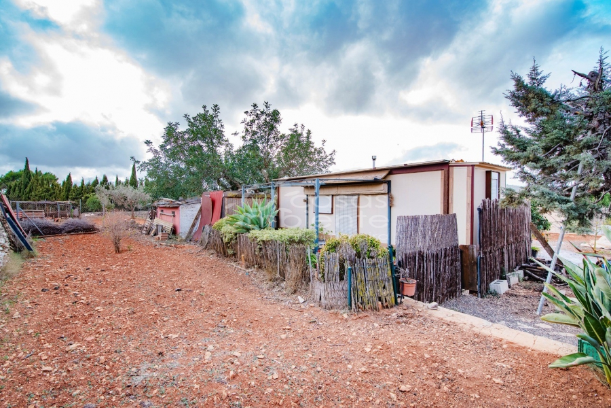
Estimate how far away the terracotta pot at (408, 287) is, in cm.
431.6
